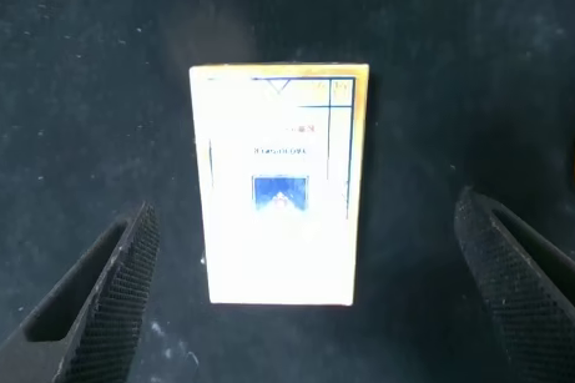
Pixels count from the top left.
longest extent of the card box at x=281, y=185 ... 4in
